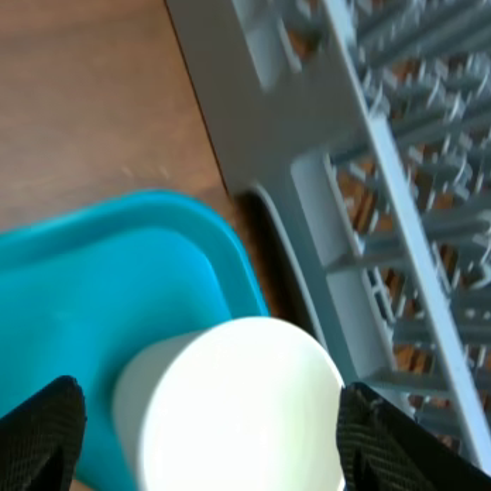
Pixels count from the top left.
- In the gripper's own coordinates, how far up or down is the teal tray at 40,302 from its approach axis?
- Down: 4.5 cm.
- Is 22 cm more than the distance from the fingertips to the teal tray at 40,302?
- Yes.
